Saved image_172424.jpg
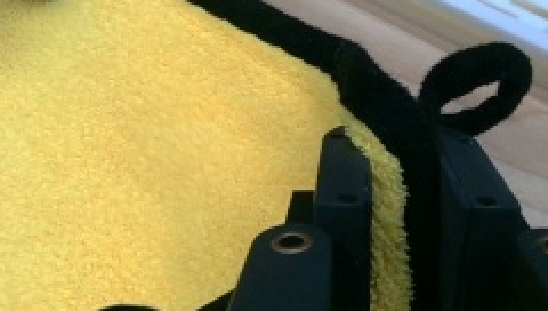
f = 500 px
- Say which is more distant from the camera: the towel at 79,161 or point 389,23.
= point 389,23
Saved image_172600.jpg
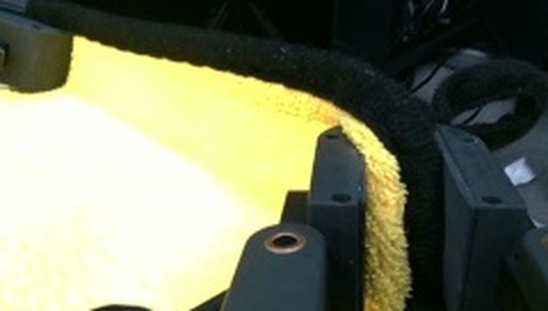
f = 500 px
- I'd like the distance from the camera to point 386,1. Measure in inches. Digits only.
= 54.5
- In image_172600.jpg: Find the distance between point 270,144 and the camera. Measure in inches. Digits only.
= 5.2
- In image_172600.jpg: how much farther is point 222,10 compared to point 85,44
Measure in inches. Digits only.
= 51.3
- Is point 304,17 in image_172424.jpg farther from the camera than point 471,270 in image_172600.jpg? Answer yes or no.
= yes
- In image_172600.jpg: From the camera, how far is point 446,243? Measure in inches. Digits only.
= 3.3
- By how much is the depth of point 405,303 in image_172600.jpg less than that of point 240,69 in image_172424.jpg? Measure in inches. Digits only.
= 1.8
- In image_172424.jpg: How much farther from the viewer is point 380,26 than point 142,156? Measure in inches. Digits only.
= 2.1
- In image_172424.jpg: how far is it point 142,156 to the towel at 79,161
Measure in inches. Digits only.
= 0.6
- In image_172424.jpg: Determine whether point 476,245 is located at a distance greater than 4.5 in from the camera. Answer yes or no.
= no
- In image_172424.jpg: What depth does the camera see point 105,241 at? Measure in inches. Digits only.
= 4.6
